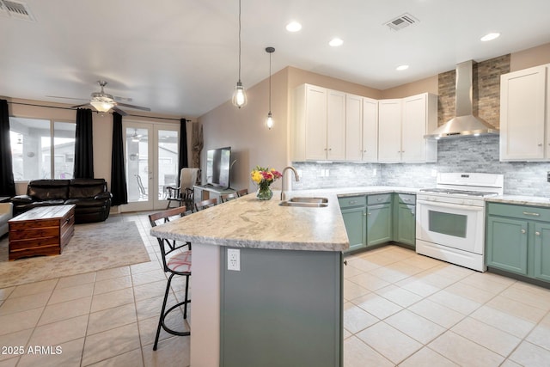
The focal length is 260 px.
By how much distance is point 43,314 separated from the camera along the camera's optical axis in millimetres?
2299

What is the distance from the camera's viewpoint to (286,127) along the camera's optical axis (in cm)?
390

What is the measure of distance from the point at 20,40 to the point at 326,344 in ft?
15.5

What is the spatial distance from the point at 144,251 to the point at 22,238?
1544 mm

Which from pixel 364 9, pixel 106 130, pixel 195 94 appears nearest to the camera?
pixel 364 9

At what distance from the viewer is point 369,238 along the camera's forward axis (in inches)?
153

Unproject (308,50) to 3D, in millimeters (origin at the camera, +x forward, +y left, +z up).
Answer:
(3375, -433, 1741)

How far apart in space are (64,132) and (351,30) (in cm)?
726

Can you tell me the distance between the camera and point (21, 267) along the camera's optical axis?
129 inches

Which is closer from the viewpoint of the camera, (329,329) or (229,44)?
(329,329)

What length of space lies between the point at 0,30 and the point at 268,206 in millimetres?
3711

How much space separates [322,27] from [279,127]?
5.10ft

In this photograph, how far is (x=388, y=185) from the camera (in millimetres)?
5004

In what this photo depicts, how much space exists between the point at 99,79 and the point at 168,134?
3357mm

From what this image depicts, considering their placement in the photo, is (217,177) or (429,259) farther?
(217,177)

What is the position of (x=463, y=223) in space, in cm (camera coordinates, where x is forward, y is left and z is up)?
(331, -242, -52)

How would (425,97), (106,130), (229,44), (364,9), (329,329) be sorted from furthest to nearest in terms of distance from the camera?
(106,130) → (425,97) → (229,44) → (364,9) → (329,329)

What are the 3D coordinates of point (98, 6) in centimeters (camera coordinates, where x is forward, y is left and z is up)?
(253, 173, 174)

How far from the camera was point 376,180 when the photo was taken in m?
5.06

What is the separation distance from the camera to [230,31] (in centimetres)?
297

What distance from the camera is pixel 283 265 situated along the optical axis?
52.9 inches

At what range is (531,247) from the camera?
281 cm

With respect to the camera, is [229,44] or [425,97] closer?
[229,44]
